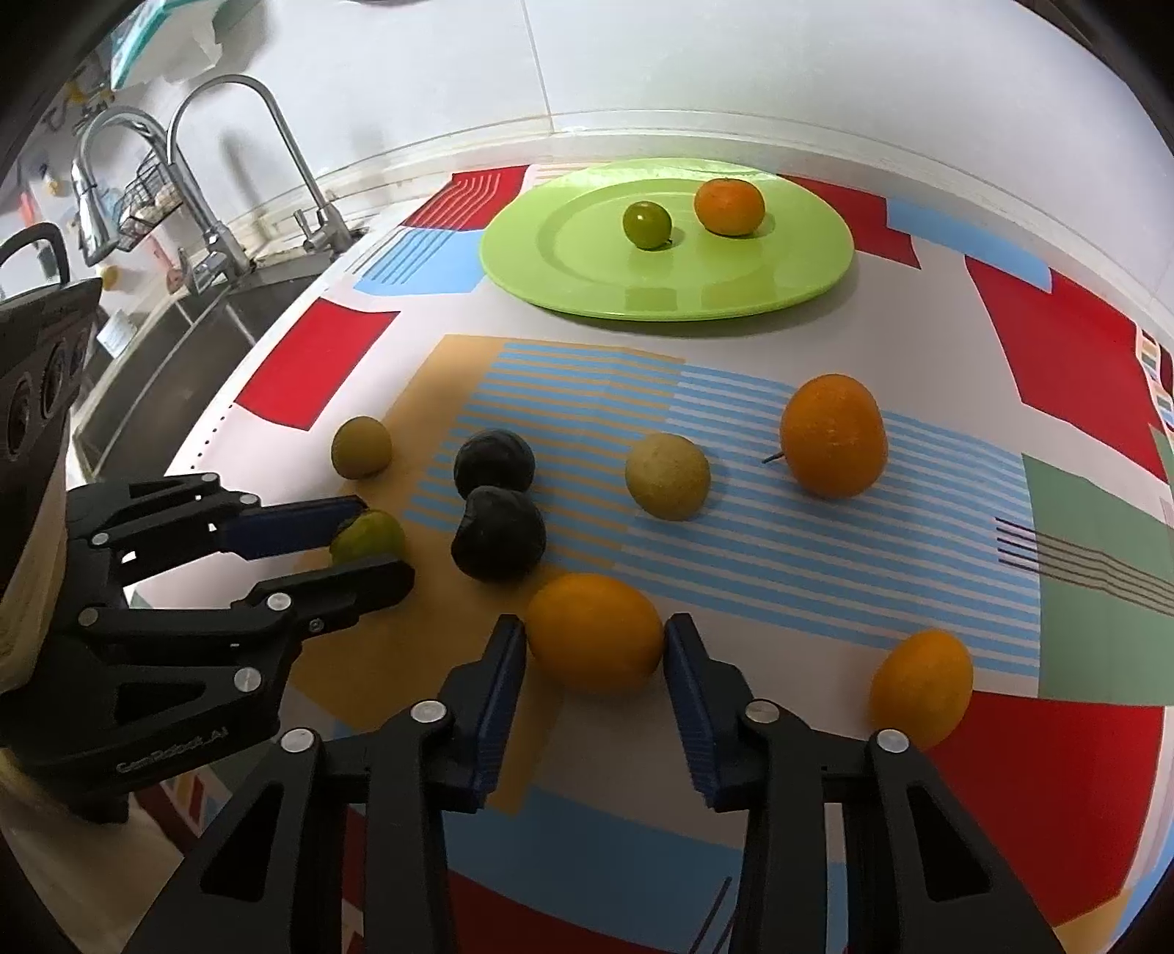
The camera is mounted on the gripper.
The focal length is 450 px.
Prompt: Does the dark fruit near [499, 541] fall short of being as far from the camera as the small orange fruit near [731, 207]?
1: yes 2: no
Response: 1: yes

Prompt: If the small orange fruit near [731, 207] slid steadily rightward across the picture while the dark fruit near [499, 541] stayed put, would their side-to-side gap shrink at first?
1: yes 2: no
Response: 2: no

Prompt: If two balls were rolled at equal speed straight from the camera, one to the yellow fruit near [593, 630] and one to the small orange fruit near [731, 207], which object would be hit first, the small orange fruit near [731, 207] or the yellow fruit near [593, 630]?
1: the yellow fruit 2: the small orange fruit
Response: 1: the yellow fruit

